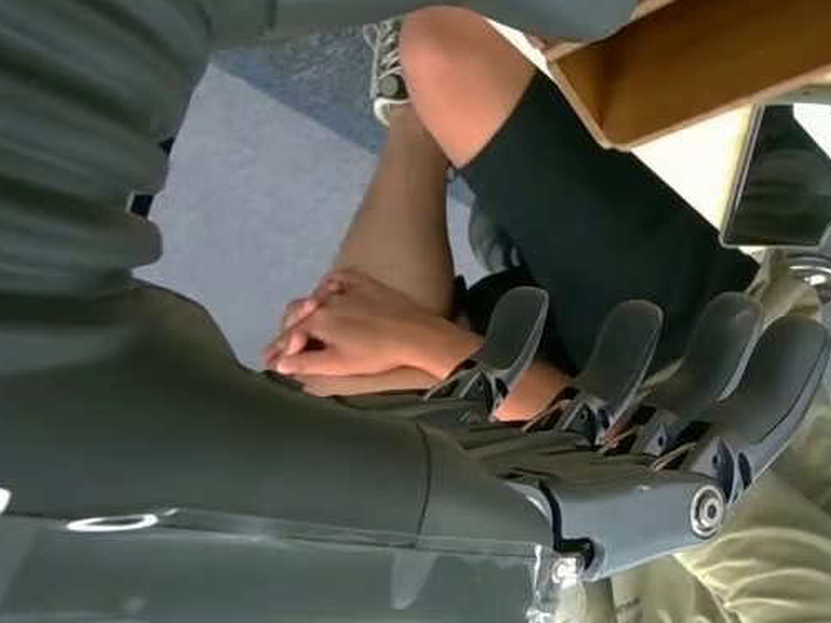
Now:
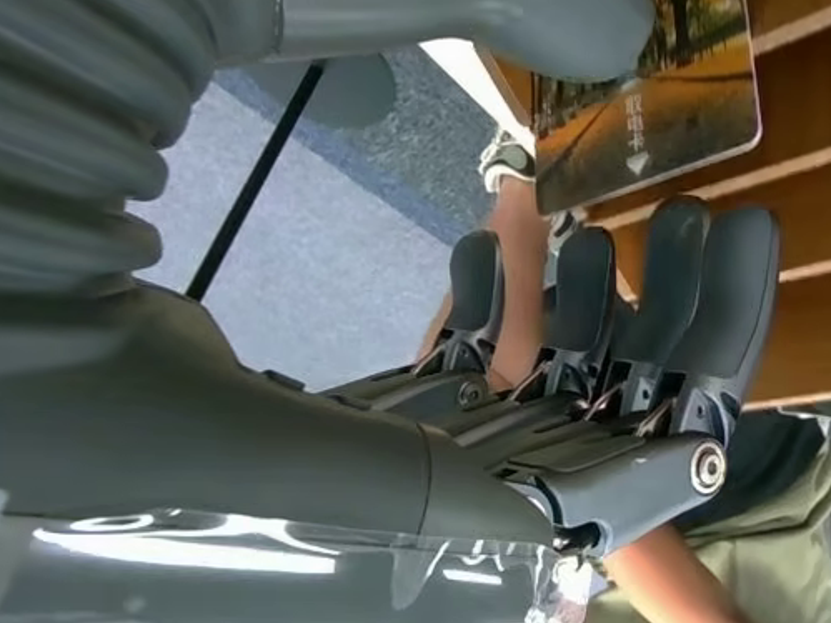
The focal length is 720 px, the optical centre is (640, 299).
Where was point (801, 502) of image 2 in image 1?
hidden
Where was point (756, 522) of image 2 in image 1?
hidden
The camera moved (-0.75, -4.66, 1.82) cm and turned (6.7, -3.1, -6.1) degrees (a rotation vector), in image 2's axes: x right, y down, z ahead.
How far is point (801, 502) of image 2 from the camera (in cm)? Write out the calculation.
In image 1: hidden, so can't triangulate
Depth ≈ 73.8 cm
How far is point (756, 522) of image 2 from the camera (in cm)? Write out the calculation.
In image 1: hidden, so can't triangulate
Depth ≈ 73.4 cm
